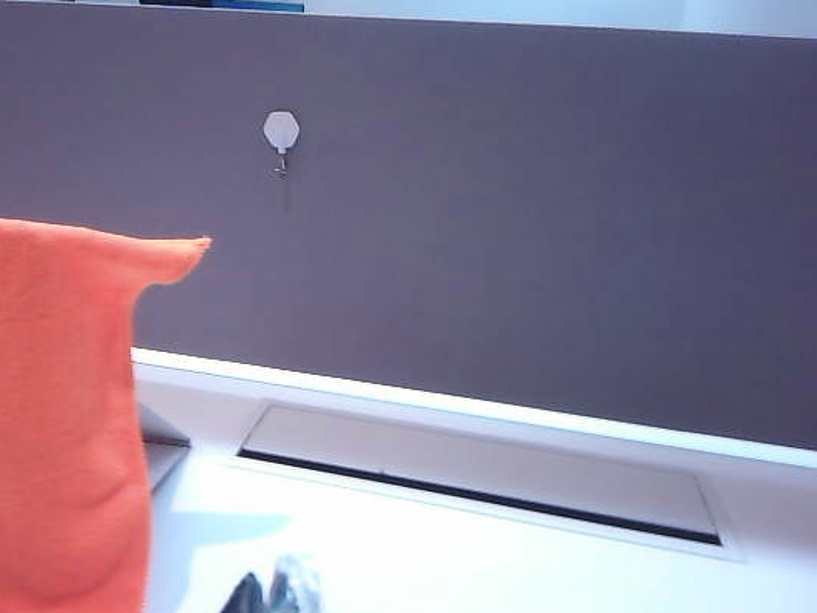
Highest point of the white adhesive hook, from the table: 0.259 metres
